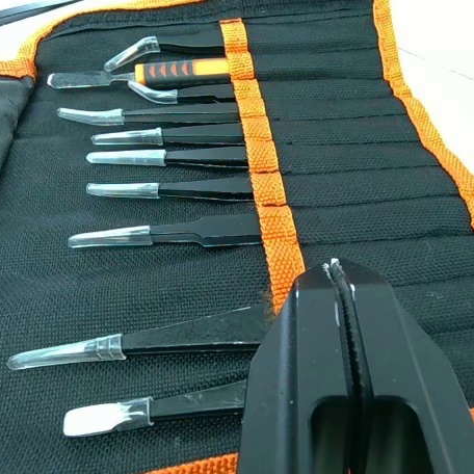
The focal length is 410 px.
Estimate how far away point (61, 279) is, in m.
0.11
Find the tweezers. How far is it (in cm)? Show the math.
Pixel: (226, 229)
Edge pixels: (67, 241), (259, 228)
Apparent size = √((259 - 67)² + (241 - 228)²) = 192 px
Physical size ≈ 5.7 cm
Depth = focal length · physical size / apparent size = 410 · 5.7 / 192 = 12.2 cm
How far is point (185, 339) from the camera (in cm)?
10.1
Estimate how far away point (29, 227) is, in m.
0.12
